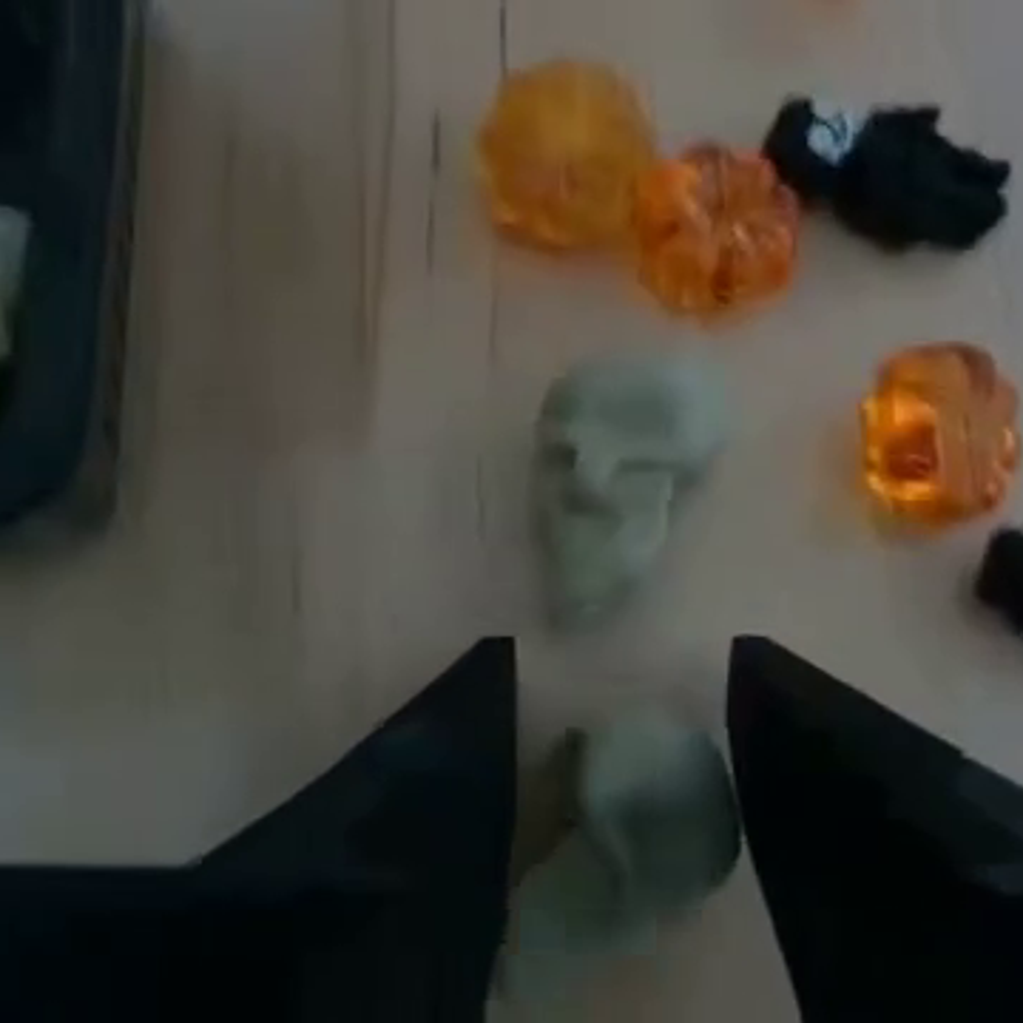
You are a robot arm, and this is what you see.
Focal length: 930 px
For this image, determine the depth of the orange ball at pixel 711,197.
12.4 cm
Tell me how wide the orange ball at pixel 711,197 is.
2.2 cm
